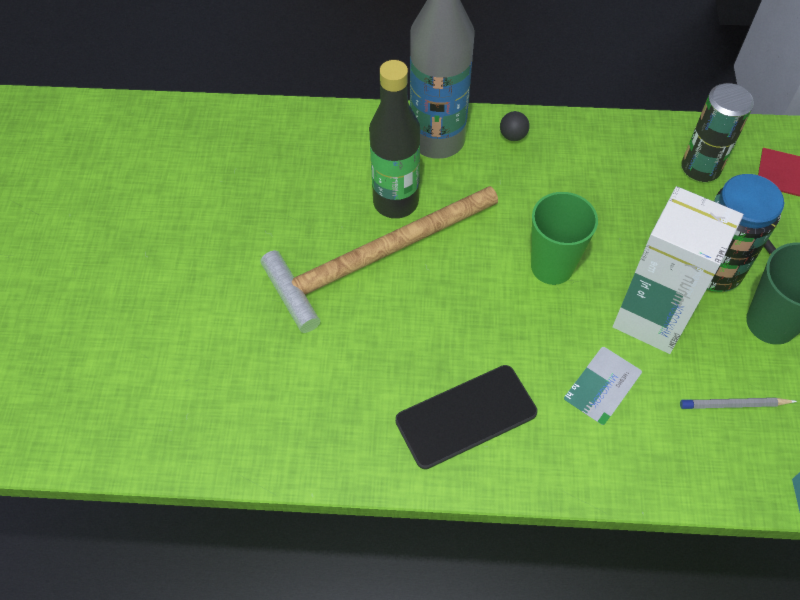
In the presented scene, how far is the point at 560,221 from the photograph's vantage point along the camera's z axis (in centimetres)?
106.8

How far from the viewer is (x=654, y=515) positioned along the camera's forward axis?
0.94 meters

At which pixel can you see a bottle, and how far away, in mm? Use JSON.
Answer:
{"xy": [395, 146], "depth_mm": 1020}

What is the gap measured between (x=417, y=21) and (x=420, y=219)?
23.7 centimetres

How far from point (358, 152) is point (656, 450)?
0.54 m

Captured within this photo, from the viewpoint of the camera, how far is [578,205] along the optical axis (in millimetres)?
1036

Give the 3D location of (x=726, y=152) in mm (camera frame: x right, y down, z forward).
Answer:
(410, -185, 1114)

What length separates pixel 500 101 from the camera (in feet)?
7.12

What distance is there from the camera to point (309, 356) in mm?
1040

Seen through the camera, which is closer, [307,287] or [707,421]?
[707,421]

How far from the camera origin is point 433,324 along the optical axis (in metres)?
1.06

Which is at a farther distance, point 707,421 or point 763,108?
point 763,108

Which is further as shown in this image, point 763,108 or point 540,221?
point 763,108

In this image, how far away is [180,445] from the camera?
984 mm

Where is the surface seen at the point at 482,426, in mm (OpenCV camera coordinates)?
(92, 141, 985)

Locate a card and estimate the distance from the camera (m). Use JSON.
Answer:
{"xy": [602, 385], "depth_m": 1.018}

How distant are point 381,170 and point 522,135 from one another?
0.23 metres

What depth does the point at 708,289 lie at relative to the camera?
1.07m

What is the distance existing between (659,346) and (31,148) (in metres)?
0.86
